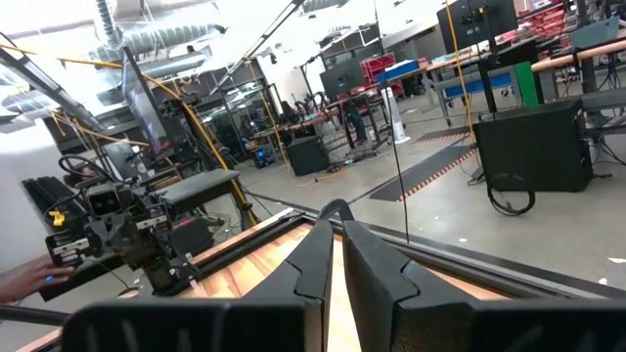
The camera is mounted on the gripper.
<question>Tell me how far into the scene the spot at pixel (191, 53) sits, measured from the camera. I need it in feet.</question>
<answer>Roughly 16.4 ft.</answer>
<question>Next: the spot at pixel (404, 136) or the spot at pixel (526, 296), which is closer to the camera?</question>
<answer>The spot at pixel (526, 296) is in front.</answer>
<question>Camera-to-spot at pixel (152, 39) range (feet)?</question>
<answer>Depth: 13.7 ft.</answer>
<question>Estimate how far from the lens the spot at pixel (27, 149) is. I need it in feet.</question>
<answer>Depth: 15.2 ft.</answer>
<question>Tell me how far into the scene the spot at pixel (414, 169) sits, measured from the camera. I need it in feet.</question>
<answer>Its depth is about 11.5 ft.</answer>
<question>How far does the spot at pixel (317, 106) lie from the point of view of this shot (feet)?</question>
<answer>That's 16.5 ft.</answer>
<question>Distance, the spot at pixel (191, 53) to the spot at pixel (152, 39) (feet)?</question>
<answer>Roughly 2.8 ft in a straight line.</answer>
